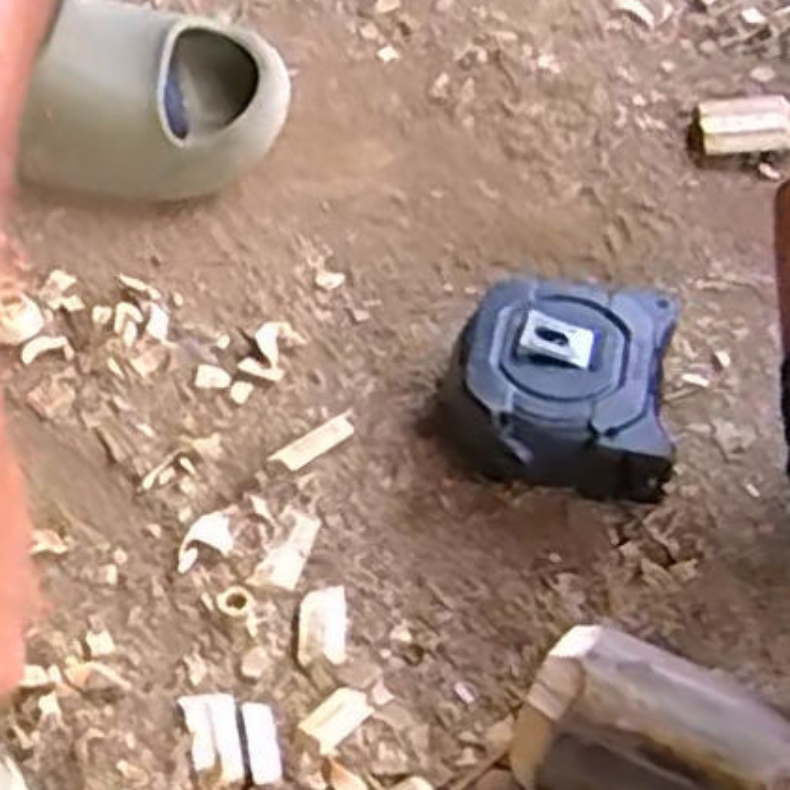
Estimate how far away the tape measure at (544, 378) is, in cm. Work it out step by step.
Endpoints: (439, 390), (660, 390)
Physical size ≈ 8.3 cm
Size in the image = 660 − 439 = 221 px
Focal length ≈ 1250 px
Distance from the camera = focal length × physical size / size in the image = 1250 × 8.3 / 221 = 46.9 cm
